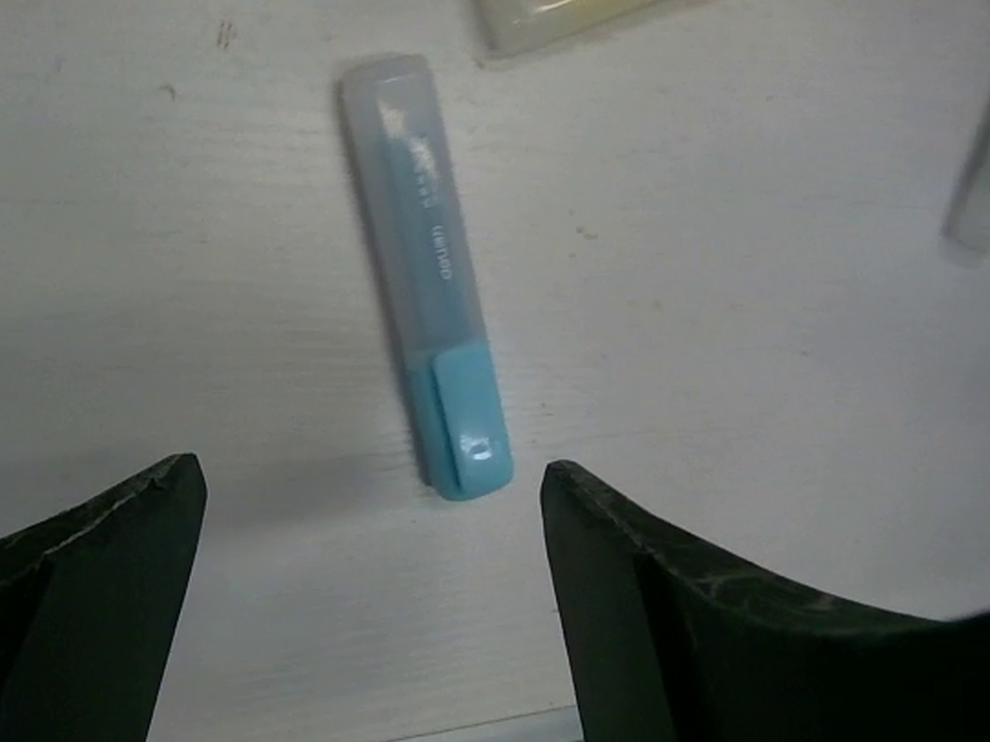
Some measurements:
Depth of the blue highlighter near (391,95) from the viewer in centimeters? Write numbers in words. Eighteen centimetres.
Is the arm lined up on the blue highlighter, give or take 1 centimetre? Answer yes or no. No.
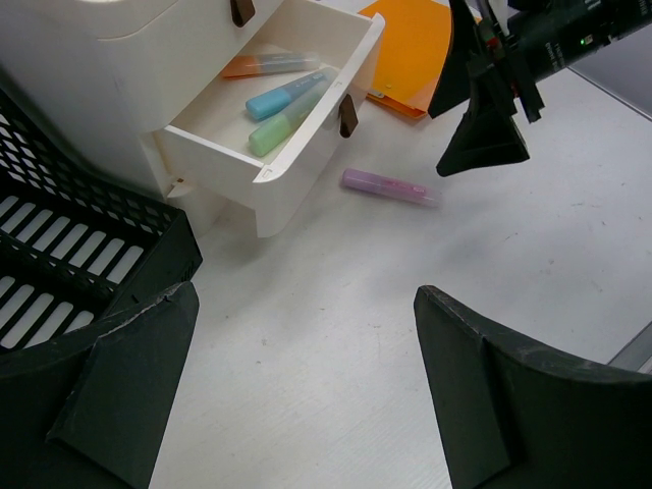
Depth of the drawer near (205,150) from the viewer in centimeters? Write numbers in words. Thirty-one centimetres.
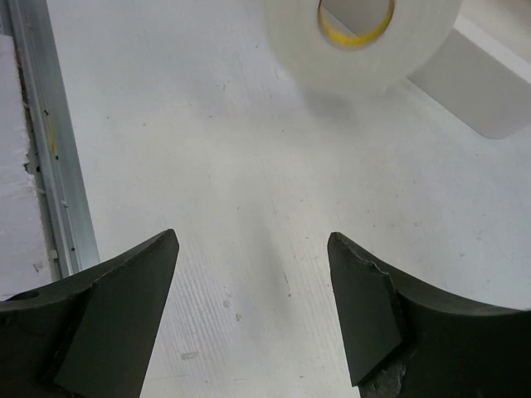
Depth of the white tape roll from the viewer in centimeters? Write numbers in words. Twenty-two centimetres.
